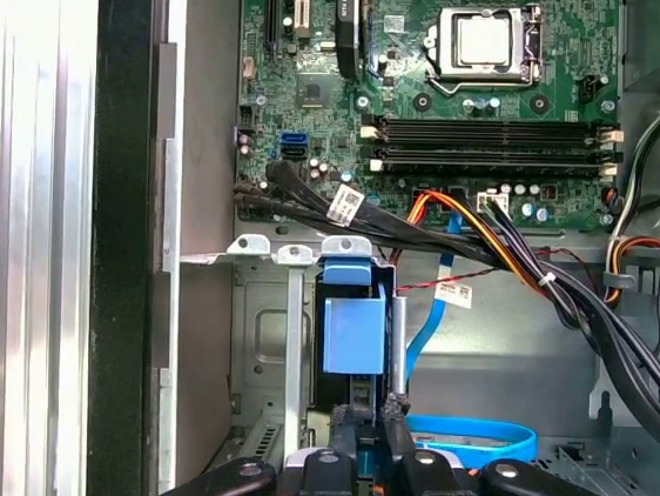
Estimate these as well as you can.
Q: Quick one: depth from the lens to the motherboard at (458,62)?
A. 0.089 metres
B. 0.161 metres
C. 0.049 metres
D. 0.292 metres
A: D
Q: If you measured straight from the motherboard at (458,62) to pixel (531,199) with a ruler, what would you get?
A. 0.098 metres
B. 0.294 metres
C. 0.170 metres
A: A
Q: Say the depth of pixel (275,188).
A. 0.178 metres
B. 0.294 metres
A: B
